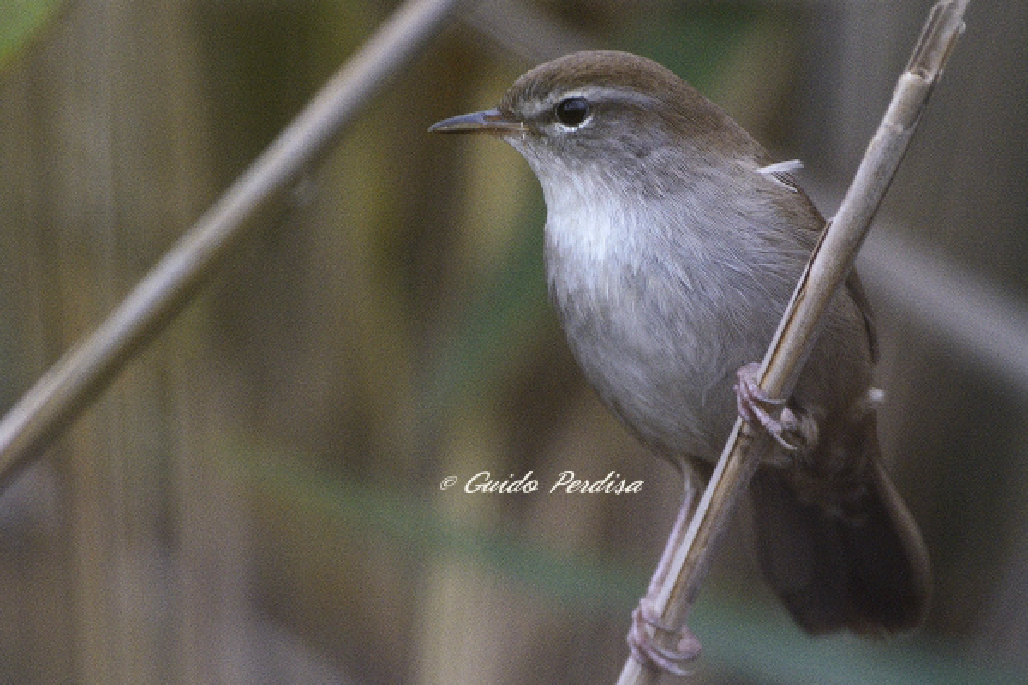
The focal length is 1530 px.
Prompt: What's the depth of the bird near (703, 327) in this frame? Answer in a sentence.
Response: From where the picture was taken, the bird near (703, 327) is about 0.244 m away.

Prompt: What's the depth of the point at (583, 108) in this frame? Answer in a sentence.
Response: From where the picture was taken, the point at (583, 108) is about 0.242 m away.

Prompt: What's the depth of the point at (919, 466) in this frame? Answer in a sentence.
Response: From where the picture was taken, the point at (919, 466) is about 0.297 m away.

Prompt: What's the depth of the point at (741, 244) in this frame? Answer in a sentence.
Response: From where the picture was taken, the point at (741, 244) is about 0.244 m away.

Prompt: What's the depth of the point at (698, 324) in this frame? Answer in a sentence.
Response: From where the picture was taken, the point at (698, 324) is about 0.243 m away.

Prompt: Please estimate how far the bird near (703, 327) lies from the point at (919, 466). Answer in a sentence.
Response: The direct distance between the bird near (703, 327) and the point at (919, 466) works out to 0.076 m.

